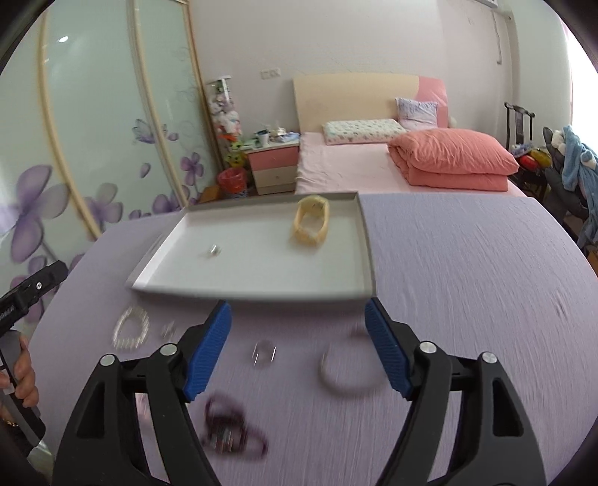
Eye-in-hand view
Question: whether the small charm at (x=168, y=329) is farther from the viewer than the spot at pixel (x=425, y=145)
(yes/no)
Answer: no

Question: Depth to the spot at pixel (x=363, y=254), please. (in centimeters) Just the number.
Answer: 27.0

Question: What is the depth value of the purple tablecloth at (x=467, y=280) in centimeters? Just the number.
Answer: 22.0

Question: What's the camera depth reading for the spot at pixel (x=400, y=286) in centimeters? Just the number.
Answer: 23.7

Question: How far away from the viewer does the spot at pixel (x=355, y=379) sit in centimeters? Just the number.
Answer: 16.8

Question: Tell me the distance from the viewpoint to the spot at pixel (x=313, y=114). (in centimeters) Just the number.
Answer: 184.2

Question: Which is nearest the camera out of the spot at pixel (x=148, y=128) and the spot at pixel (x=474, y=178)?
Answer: spot at pixel (x=474, y=178)

